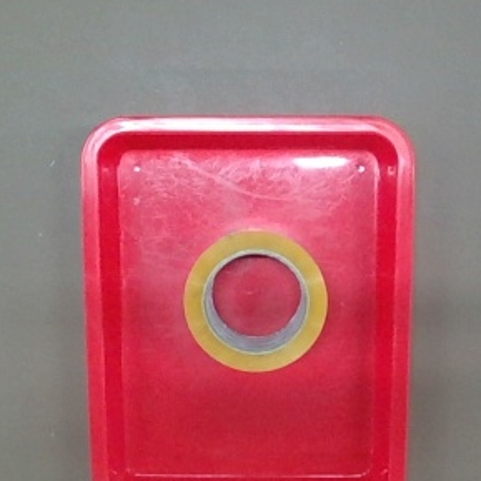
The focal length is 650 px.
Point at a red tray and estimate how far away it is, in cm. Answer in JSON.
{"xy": [248, 375], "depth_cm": 56.1}
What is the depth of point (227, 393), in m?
0.56
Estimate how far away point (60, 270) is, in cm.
55.1
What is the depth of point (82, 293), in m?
0.55
